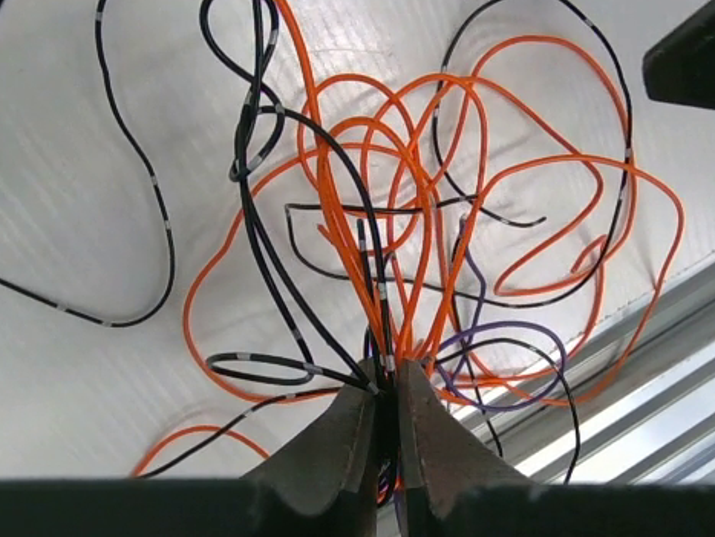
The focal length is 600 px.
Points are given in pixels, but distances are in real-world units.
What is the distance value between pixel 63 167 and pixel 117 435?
9.4 cm

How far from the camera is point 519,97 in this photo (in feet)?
0.699

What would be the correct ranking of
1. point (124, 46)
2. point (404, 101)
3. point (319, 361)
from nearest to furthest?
point (124, 46)
point (404, 101)
point (319, 361)

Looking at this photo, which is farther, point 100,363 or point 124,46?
point 100,363

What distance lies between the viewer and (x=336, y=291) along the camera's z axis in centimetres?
21.7

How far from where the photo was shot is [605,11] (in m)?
0.212

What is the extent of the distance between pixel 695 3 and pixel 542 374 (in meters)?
0.153

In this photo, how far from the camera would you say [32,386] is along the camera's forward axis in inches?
7.93

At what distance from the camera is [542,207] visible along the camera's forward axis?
227mm

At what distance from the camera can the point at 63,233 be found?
191mm

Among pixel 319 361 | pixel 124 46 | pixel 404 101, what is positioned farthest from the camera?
pixel 319 361

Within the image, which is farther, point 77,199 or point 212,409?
point 212,409

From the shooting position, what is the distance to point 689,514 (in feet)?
0.099

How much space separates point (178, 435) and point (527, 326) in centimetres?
14.1

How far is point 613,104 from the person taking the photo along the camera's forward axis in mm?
222

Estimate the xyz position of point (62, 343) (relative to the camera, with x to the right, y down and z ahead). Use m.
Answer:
(-0.098, 0.025, 0.200)

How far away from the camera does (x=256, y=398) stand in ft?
0.729

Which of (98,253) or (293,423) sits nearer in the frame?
(98,253)

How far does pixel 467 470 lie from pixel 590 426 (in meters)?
0.210

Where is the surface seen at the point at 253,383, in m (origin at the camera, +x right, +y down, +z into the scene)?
(-0.040, 0.042, 0.220)

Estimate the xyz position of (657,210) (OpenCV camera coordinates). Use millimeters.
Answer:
(121, -24, 241)

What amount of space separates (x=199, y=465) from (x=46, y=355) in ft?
0.220

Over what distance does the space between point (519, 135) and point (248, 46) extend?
97 mm
